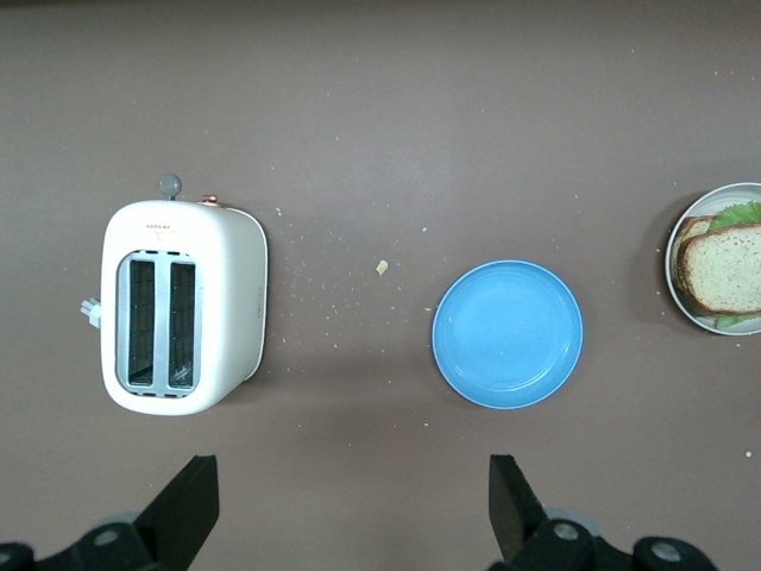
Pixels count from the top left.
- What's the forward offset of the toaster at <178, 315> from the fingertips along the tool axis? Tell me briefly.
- Looking down the gripper's axis, the fingertips are behind the toaster at <178, 315> by 32.3 centimeters.
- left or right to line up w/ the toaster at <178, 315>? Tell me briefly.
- Compared with the jaws, the toaster at <178, 315> is off to the left.
